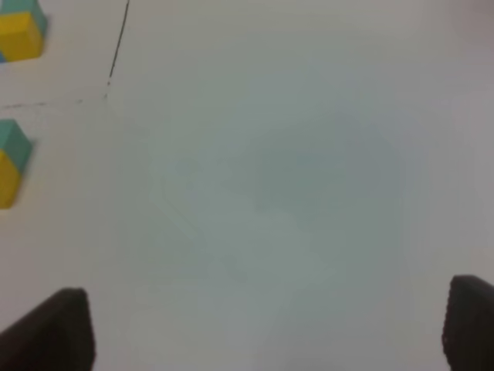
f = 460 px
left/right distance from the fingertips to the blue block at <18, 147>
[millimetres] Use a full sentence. The arm's lateral step to align the jaws with the blue block at <18, 147> is 226 mm left.
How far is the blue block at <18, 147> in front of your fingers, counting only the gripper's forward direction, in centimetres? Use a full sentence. The forward distance from the fingertips along the tool axis to the blue block at <18, 147> is 34 cm.
